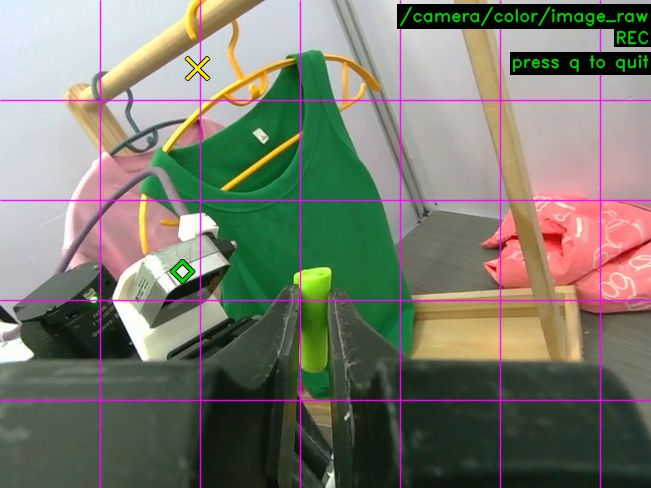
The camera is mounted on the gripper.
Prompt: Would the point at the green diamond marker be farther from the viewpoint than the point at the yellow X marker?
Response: No

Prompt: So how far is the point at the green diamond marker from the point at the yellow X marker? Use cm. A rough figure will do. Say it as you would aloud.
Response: Sixty-four centimetres

